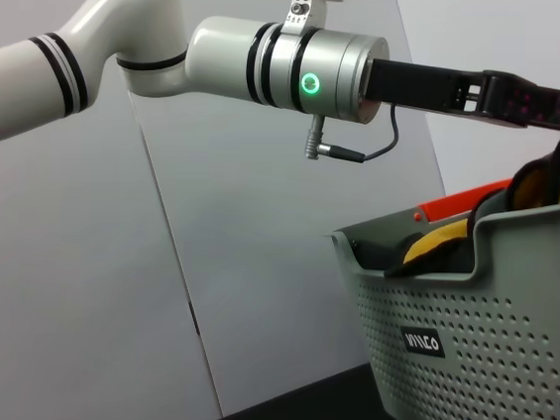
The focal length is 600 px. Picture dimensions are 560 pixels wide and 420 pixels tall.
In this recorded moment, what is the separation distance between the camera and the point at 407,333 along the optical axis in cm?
47.6

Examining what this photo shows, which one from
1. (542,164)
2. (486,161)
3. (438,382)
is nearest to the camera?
(542,164)

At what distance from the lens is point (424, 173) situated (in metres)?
0.856

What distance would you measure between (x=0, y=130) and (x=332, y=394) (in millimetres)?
471

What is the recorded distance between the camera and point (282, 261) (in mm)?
775

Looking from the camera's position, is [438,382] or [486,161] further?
[486,161]

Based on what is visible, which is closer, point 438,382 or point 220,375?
point 438,382

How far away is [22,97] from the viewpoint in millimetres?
383

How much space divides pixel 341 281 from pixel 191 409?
24.8 centimetres

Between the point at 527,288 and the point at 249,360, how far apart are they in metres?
0.473

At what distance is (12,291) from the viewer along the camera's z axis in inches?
26.24

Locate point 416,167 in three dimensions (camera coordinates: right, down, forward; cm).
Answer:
(19.4, -6.0, 85.2)

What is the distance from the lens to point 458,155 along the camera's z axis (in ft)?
2.674

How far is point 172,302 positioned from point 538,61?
491 mm

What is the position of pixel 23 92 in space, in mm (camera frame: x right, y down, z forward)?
(-162, -74, 383)

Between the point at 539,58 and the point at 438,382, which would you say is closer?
the point at 438,382

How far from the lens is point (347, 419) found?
24.08 inches

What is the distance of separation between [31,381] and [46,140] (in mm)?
269

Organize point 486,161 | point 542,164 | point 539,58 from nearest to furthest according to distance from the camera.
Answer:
point 542,164
point 539,58
point 486,161

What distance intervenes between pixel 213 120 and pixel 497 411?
0.486 m

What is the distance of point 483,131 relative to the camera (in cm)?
75.3

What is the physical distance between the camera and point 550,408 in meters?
0.353

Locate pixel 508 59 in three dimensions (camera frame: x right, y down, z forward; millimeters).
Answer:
(257, -169, 681)
